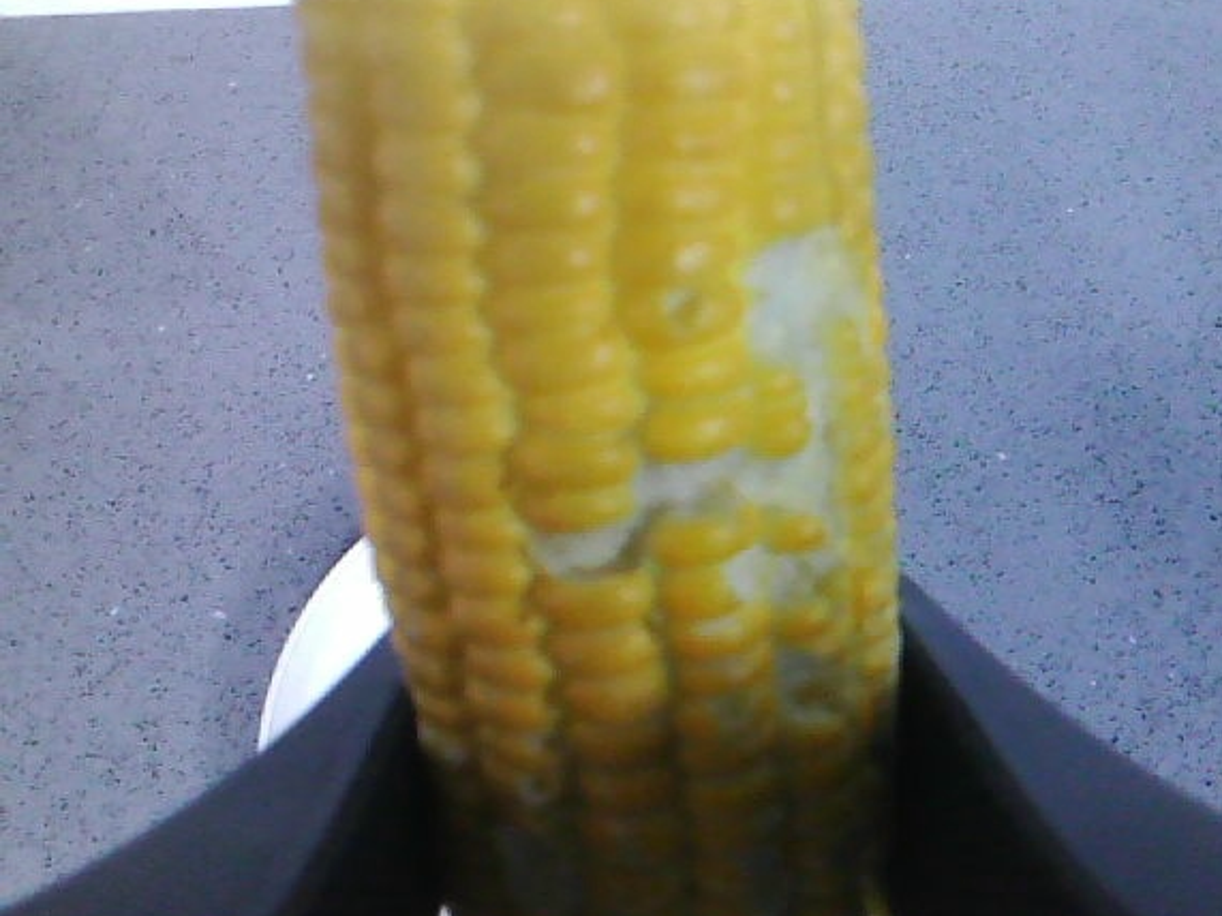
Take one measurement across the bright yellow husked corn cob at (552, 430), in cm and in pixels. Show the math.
True size ≈ 4.6 cm
Edges: (351, 447), (886, 404)
Size in pixels = √((886 - 351)² + (447 - 404)²) = 537 px
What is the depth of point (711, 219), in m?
0.08
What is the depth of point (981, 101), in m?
0.51
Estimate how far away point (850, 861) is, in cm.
9.7
